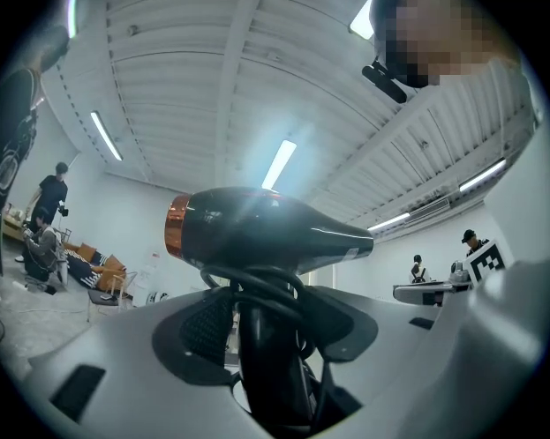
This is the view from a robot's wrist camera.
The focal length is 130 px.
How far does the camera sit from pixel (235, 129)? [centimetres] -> Pixel (235, 129) sits about 160.5 cm away.
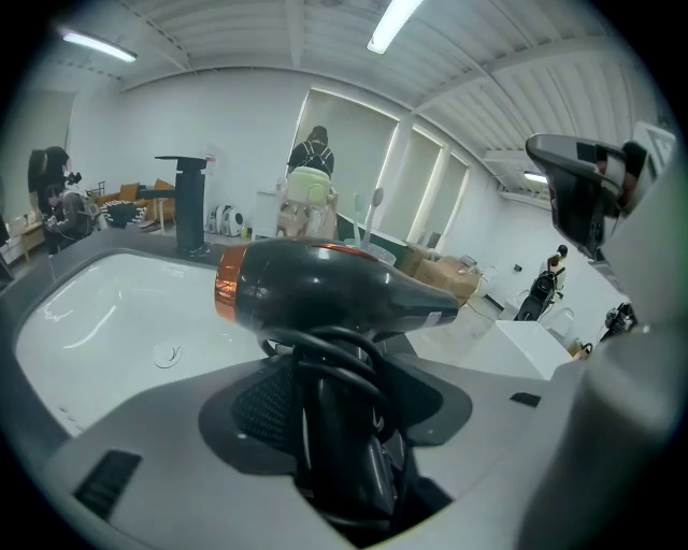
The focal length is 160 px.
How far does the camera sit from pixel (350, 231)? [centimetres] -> Pixel (350, 231) sits about 215.7 cm away.
